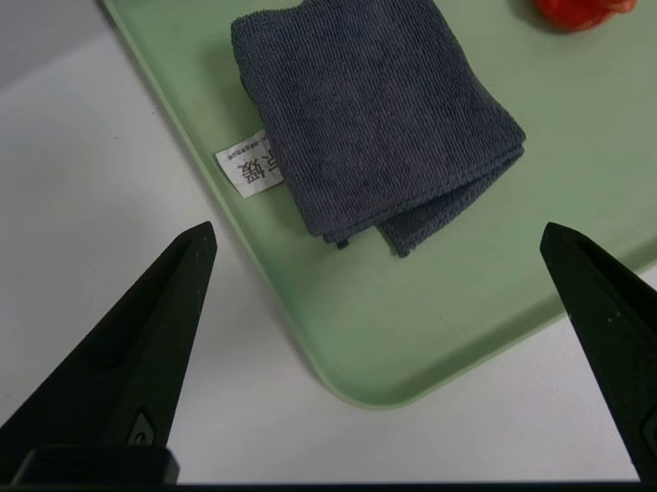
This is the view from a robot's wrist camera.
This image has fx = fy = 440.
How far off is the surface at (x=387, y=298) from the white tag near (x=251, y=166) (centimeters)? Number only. 9.3
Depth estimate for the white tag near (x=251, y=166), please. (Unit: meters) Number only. 0.214
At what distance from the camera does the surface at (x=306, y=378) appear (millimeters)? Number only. 224
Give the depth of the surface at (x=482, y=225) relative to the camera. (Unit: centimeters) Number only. 21.8
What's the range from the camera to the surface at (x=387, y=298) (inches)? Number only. 8.7
